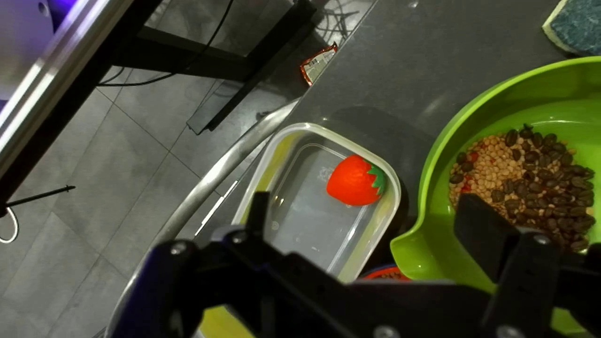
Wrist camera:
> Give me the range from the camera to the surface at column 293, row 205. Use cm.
It's roughly 35.0 centimetres from the lens.
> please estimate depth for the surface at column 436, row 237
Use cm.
Close to 28.1 centimetres.
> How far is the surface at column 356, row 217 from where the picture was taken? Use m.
Roughly 0.335 metres from the viewpoint.
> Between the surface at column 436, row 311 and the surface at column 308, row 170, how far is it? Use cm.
Close to 25.7 centimetres.
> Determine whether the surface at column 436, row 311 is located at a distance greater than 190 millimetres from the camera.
No.
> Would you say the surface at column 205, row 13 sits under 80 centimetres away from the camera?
No.
